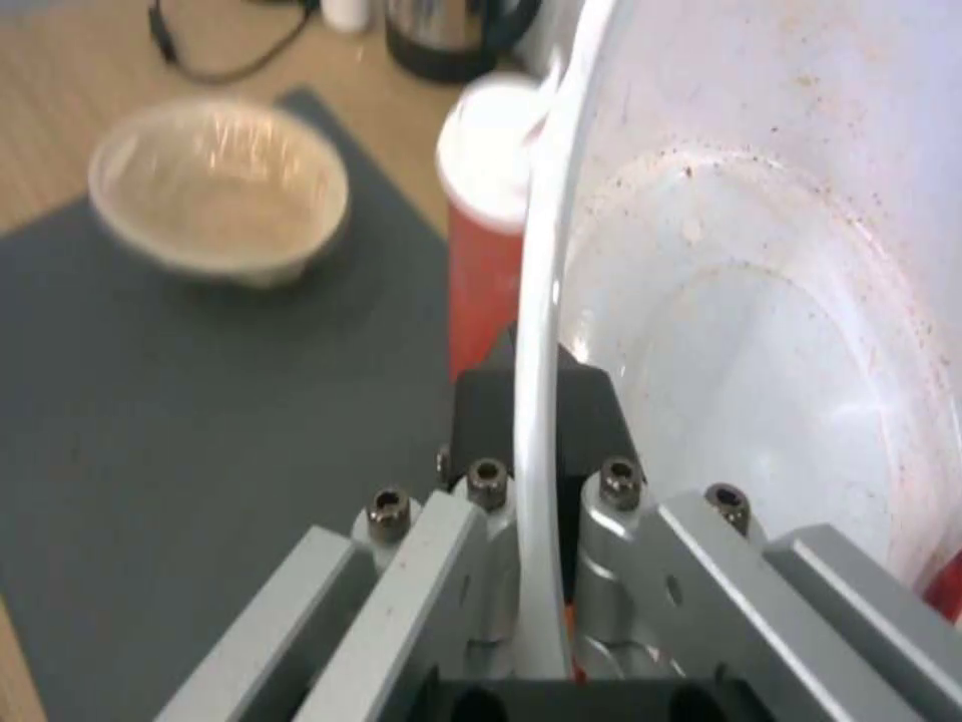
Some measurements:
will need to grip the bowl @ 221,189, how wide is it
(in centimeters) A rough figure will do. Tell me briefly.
15 cm or so.
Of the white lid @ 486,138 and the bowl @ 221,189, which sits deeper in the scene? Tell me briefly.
It would be the bowl.
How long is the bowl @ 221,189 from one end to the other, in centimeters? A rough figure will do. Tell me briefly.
I'd guess 21 cm.
